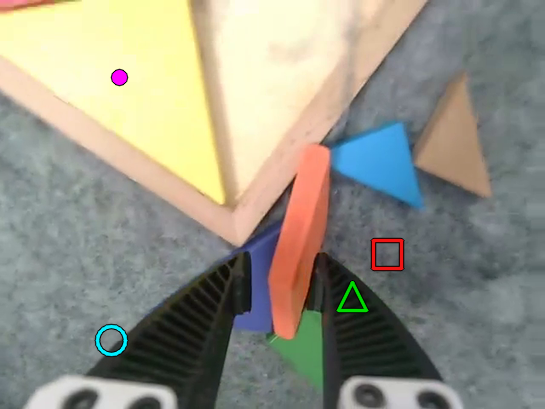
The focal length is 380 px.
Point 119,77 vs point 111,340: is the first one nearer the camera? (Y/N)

Y

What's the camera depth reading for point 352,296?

107 millimetres

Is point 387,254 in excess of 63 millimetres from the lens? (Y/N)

Y

